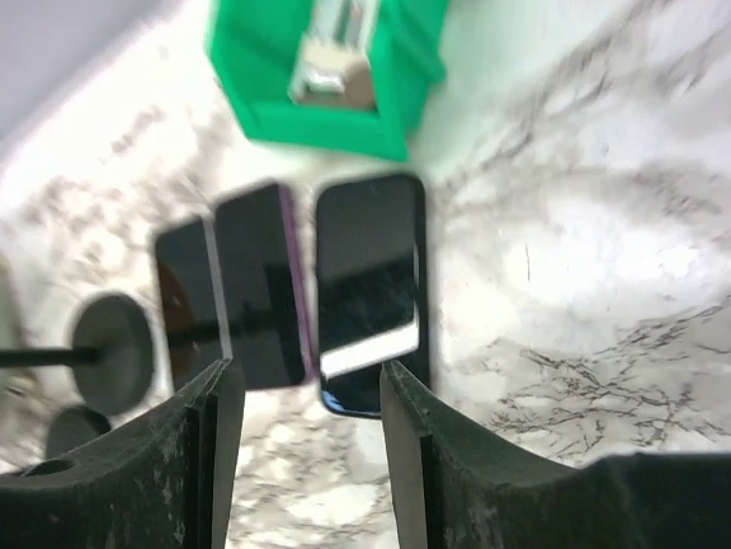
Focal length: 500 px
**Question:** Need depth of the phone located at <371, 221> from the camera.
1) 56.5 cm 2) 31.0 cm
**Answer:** 2

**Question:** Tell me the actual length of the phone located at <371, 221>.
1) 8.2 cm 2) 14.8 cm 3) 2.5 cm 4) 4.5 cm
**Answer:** 2

